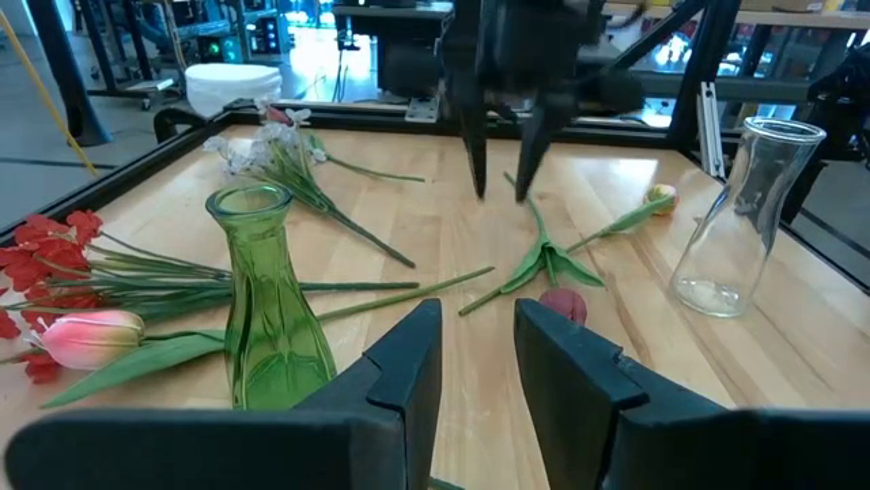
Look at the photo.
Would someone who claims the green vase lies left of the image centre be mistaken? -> no
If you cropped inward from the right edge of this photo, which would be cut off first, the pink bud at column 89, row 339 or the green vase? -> the green vase
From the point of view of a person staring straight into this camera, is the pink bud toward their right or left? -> right
